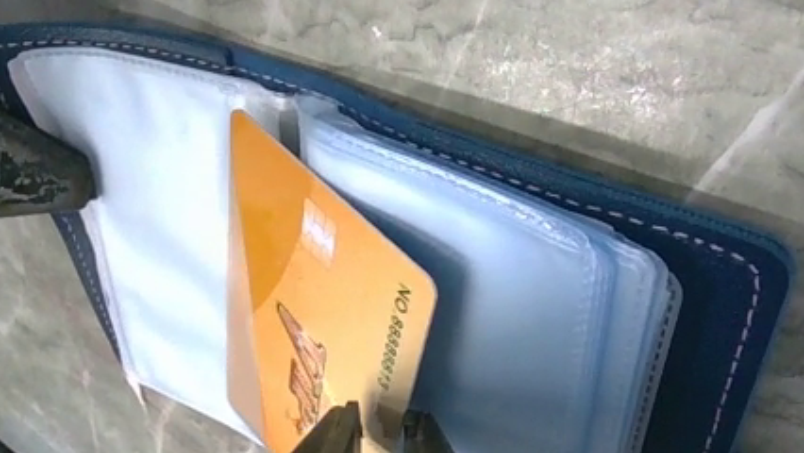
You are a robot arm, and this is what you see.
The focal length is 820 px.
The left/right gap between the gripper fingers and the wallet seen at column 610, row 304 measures 3.4 cm right.
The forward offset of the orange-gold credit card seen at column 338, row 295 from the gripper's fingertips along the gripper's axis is 1.5 cm.
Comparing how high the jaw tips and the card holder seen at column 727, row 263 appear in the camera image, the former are lower.
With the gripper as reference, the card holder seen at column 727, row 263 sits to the right.
